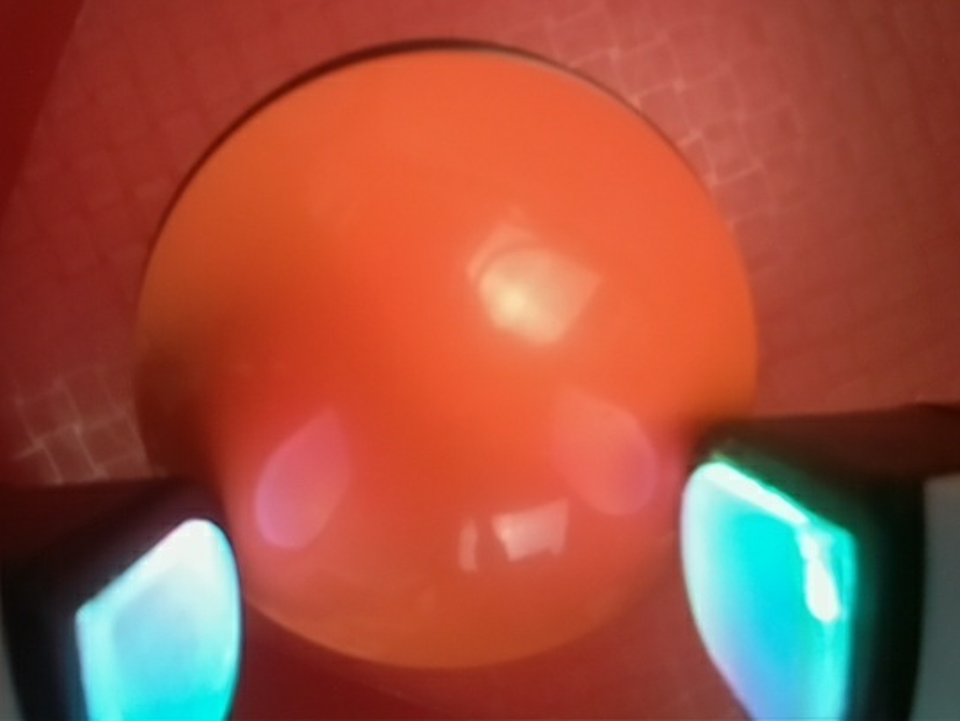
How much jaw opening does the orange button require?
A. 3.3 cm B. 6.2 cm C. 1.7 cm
B.

